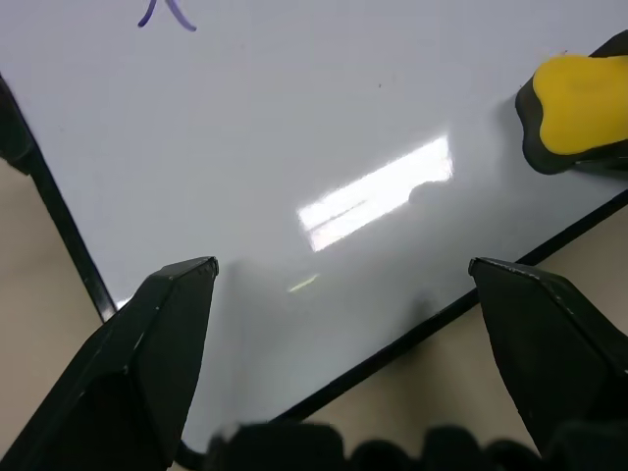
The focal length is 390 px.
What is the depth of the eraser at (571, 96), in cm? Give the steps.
True size: about 3.5 cm
Edge pixels: (571, 55), (571, 169)
Size in pixels = 169 - 55 = 114 px
Distance from the camera = focal length * true size / size in pixels = 390 * 3.5 / 114 = 12.0 cm
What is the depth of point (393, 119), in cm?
13.4
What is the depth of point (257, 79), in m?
0.136
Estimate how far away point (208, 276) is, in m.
0.097
